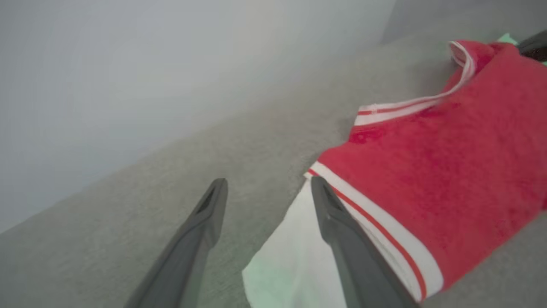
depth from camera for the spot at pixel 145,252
About 19.4 cm from the camera.
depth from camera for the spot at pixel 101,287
About 17.9 cm from the camera.
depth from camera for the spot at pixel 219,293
About 16.6 cm from the camera.
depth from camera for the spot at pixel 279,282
About 16.6 cm from the camera.
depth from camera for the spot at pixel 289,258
About 17.5 cm from the camera.
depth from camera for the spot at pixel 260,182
About 23.0 cm from the camera.
